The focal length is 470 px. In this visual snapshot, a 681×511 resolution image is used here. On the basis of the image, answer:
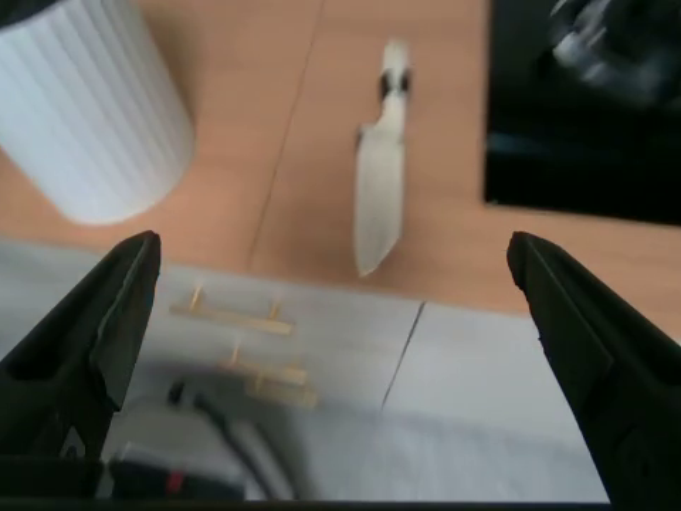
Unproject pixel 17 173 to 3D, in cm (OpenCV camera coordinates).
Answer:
(-32.8, -8.3, 44.4)

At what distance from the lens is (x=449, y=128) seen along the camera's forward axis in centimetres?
47.0

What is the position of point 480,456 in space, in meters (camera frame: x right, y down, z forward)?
(0.317, 0.460, 1.087)

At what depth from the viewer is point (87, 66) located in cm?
30.7

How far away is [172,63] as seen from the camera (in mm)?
508

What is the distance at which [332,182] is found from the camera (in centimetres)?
44.1

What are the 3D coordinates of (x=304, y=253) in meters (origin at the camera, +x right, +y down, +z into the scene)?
(-0.033, -0.002, 0.411)

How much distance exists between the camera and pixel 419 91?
489mm

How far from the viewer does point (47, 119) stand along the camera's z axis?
1.045 feet

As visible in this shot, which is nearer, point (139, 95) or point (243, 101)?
point (139, 95)

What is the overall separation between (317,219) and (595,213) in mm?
248

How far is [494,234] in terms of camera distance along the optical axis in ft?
1.382

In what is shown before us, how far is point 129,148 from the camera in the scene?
0.379 metres

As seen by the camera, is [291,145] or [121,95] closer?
[121,95]

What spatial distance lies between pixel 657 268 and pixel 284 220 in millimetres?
320

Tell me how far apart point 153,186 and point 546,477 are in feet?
3.495

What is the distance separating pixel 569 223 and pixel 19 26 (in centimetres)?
44.1

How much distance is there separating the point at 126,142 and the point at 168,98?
5.8 centimetres

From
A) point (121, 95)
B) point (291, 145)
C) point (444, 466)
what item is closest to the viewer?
point (121, 95)

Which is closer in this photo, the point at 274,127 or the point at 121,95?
the point at 121,95

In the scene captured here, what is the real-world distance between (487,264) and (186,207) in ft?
0.914

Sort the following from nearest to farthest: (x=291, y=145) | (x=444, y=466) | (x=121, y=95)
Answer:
(x=121, y=95) → (x=291, y=145) → (x=444, y=466)

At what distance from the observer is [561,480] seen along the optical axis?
1.067m
